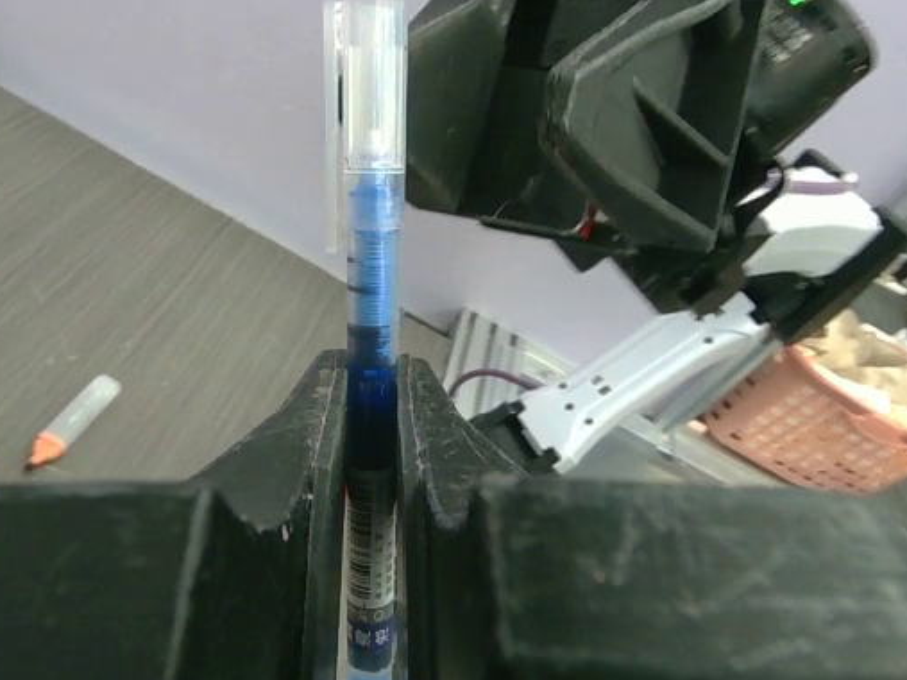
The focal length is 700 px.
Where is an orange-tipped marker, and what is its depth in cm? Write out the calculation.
Location: (79, 414)
Edges: (25, 469), (115, 379)
Size in the image = sqrt((115 - 25)^2 + (469 - 379)^2) = 127 px
Real size ≈ 10.1 cm
Depth = focal length * real size / size in the image = 700 * 10.1 / 127 = 55.7 cm
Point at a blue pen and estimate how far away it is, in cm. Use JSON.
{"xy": [365, 29], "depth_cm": 11.6}
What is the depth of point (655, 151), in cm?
18.0
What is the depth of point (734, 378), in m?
0.822
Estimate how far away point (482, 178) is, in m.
0.218
